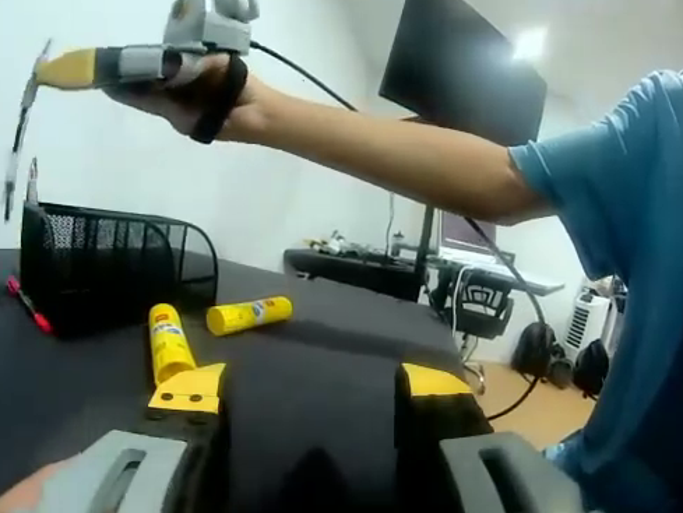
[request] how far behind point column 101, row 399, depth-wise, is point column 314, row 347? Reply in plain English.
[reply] Along the optical axis, point column 314, row 347 lies beyond point column 101, row 399 by 7.2 in.
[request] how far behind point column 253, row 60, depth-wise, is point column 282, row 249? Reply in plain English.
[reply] Along the optical axis, point column 282, row 249 lies beyond point column 253, row 60 by 20.8 in.
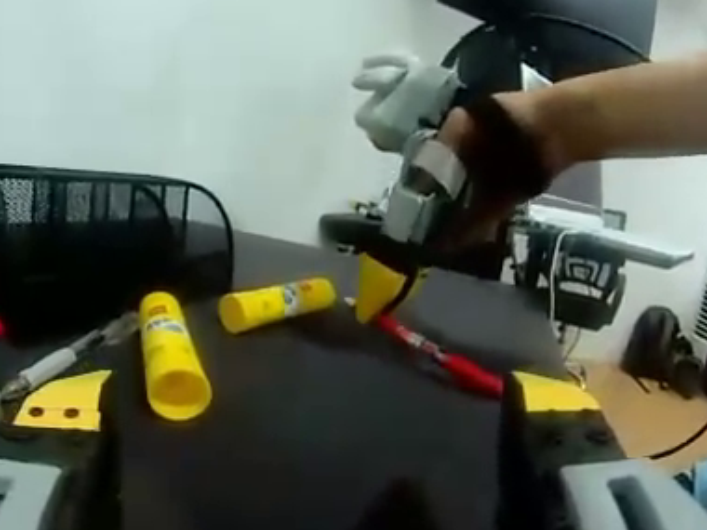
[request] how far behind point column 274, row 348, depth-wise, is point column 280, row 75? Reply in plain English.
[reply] Along the optical axis, point column 280, row 75 lies beyond point column 274, row 348 by 28.0 in.
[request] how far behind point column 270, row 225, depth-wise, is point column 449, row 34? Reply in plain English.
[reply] Along the optical axis, point column 449, row 34 lies beyond point column 270, row 225 by 39.0 in.
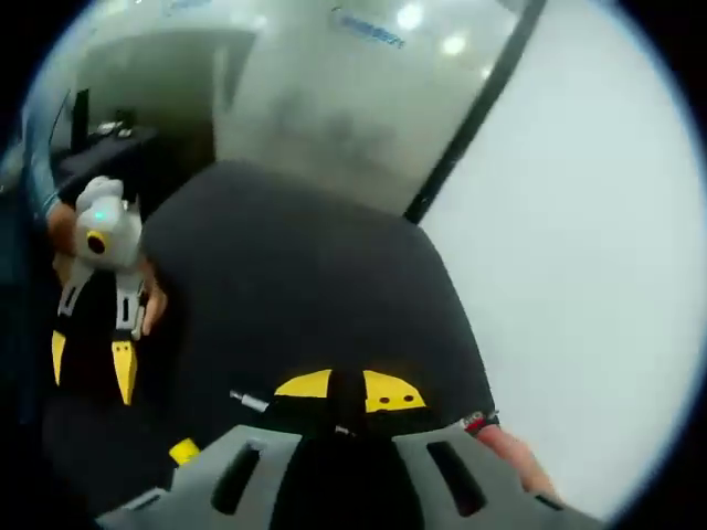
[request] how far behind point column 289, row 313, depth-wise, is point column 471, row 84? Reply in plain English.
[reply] Along the optical axis, point column 471, row 84 lies beyond point column 289, row 313 by 8.0 in.
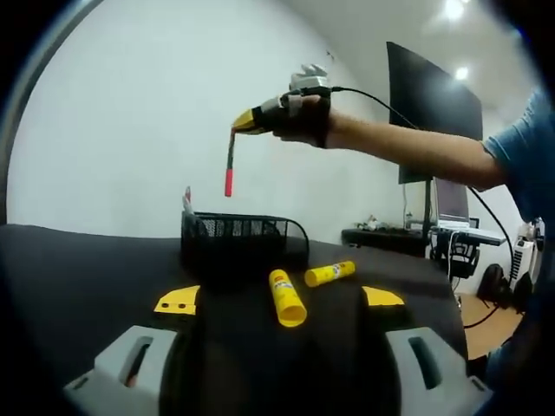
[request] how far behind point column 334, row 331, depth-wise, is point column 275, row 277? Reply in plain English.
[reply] Along the optical axis, point column 275, row 277 lies beyond point column 334, row 331 by 3.7 in.
